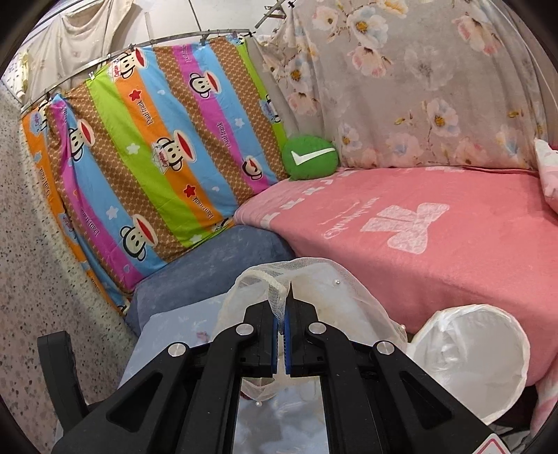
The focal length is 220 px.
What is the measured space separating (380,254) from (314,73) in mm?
1056

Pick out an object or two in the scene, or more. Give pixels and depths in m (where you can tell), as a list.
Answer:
- sheer white mesh bag [314,279]
- pink blanket-covered sofa [419,227]: 0.504 m
- plastic liner [481,356]
- floral sheet [419,87]: 0.611 m
- striped monkey-print sheet [157,157]: 0.870 m

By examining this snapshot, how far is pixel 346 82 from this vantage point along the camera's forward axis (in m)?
0.866

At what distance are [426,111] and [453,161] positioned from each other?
0.842ft

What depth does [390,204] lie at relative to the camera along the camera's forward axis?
0.670 metres

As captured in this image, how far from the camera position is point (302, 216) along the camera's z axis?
32.87 inches

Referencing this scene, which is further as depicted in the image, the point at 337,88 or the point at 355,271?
the point at 337,88

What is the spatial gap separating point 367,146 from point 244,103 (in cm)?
74.4

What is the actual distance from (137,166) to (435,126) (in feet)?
4.459

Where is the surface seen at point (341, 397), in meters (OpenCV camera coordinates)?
(0.017, 0.045, 0.046)

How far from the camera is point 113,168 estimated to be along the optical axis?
29.25 inches

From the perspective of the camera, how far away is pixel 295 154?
1.285m

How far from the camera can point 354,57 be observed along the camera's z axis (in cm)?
73.0

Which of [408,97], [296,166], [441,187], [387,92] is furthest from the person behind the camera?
[296,166]

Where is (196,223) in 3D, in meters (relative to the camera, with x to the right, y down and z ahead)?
(-0.444, -0.061, 1.076)

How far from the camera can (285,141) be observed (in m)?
1.336

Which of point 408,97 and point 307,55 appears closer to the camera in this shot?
point 408,97

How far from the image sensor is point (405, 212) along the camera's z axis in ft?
1.940
